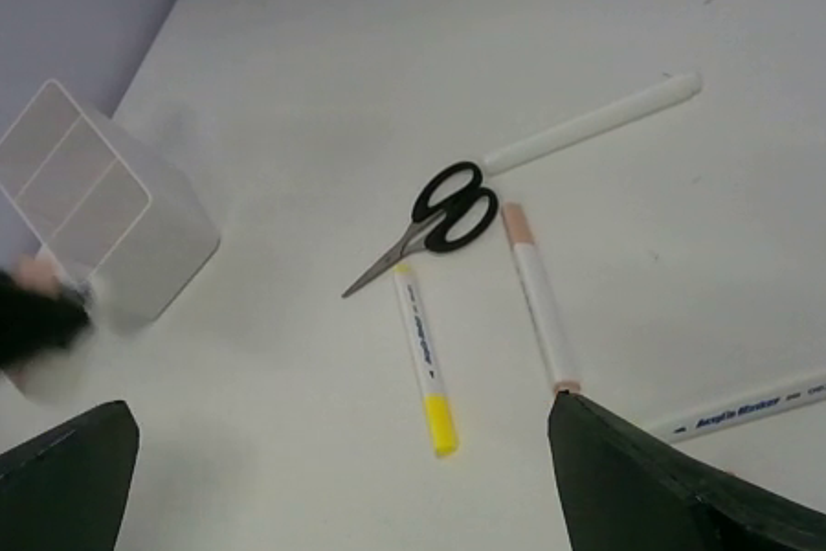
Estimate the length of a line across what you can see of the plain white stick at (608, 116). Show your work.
Physical size ≈ 12.1 cm
Endpoints: (484, 167), (700, 80)
Size in pixels = √((700 − 484)² + (167 − 80)²) = 233 px
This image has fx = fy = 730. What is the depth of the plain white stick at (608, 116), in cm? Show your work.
Depth = focal length × physical size ÷ size in pixels = 730 × 12.1 ÷ 233 = 37.9 cm
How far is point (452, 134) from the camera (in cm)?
46.2
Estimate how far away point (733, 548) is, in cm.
7.4
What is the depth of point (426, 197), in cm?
44.9
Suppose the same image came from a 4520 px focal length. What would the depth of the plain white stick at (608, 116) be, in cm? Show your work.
Depth = focal length × physical size ÷ size in pixels = 4520 × 12.1 ÷ 233 = 234.7 cm
